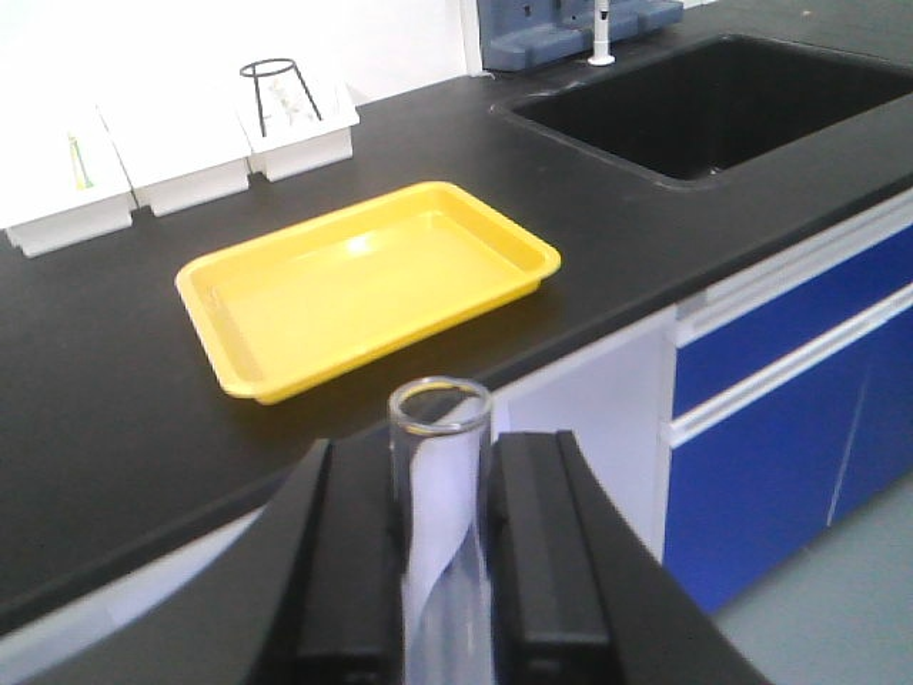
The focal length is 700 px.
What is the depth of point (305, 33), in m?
1.134
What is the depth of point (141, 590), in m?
0.513
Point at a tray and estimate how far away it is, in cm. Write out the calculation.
Position in the image: (296, 306)
Endpoints: (203, 344), (502, 215)
Span in pixels = √((502 - 203)² + (344 - 215)²) = 326 px
Physical span ≈ 32.9 cm
Depth = focal length · physical span / span in pixels = 700 · 32.9 / 326 = 70.6 cm
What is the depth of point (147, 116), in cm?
107.1
